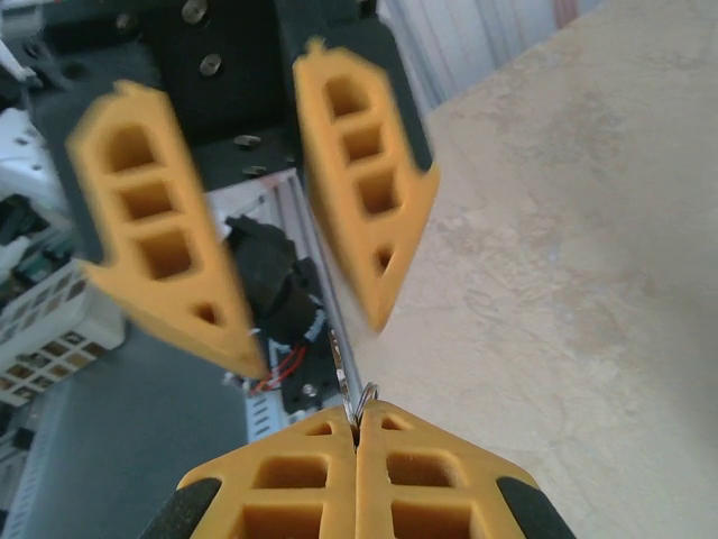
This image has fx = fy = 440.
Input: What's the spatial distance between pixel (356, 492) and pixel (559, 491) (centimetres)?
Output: 29.3 centimetres
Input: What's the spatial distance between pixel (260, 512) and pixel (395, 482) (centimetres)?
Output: 2.4 centimetres
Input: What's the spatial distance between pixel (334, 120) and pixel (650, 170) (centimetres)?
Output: 41.0 centimetres
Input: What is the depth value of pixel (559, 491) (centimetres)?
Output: 29.3 centimetres
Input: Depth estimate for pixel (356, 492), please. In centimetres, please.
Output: 6.1 centimetres
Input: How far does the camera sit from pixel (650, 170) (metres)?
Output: 0.406 metres
